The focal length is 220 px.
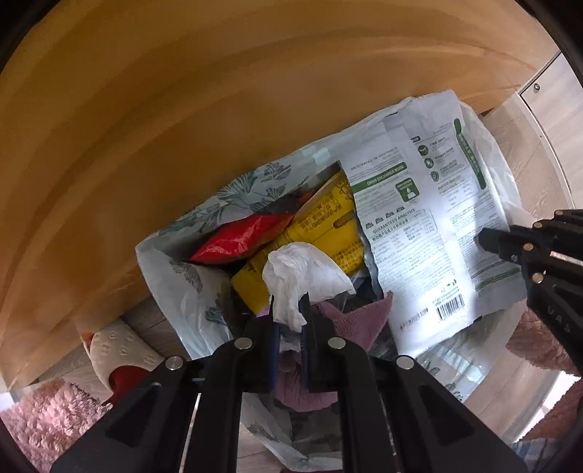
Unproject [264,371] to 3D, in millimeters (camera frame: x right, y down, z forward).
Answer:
(-8, 41, 65)

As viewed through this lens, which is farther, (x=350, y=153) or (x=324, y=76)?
(x=350, y=153)

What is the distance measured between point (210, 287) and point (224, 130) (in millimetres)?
95

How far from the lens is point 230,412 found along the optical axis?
4.4 centimetres

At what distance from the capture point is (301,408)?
90 millimetres

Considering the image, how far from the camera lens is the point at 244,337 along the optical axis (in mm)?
77

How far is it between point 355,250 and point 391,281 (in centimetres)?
2.8

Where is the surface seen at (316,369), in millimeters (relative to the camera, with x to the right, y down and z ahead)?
(9, 40, 63)

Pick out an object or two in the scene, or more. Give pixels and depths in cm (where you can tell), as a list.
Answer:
- light wooden furniture panel (182, 109): 5.8 cm
- pink fluffy rug (47, 422)
- leaf-printed plastic trash bag (164, 262): 11.6 cm
- mauve cloth (361, 320): 9.7 cm
- crumpled white tissue (302, 269): 10.6 cm
- red packet (237, 236): 12.2 cm

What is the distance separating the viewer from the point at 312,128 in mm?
109

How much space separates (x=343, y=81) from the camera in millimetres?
82

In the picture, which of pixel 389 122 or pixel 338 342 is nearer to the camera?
pixel 338 342

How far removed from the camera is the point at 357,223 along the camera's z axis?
4.92 inches

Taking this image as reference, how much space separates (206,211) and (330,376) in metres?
0.099

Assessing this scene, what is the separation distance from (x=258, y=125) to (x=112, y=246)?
0.337 ft

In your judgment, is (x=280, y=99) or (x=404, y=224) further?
(x=404, y=224)

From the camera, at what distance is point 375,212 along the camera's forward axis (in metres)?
0.122

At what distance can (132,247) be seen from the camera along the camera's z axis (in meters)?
0.115
